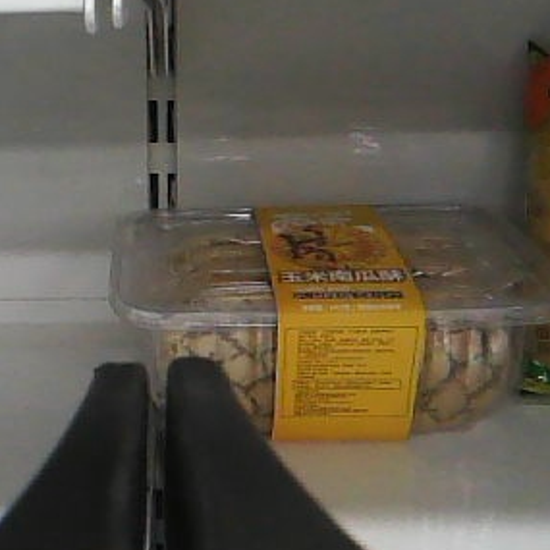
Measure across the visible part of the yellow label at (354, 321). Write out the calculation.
Actual size ≈ 7.3 cm
Endpoints: (276, 327), (425, 316)
Size in the image = √((425 - 276)² + (327 - 316)²) = 149 px
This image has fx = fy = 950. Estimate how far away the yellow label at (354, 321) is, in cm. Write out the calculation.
Distance from the camera = focal length · actual size / size in the image = 950 · 7.3 / 149 = 46.5 cm
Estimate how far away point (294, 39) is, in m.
0.593
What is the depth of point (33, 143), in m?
0.623
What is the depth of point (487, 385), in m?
0.508
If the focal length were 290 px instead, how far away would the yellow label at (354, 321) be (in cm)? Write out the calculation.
Distance from the camera = focal length · actual size / size in the image = 290 · 7.3 / 149 = 14.2 cm
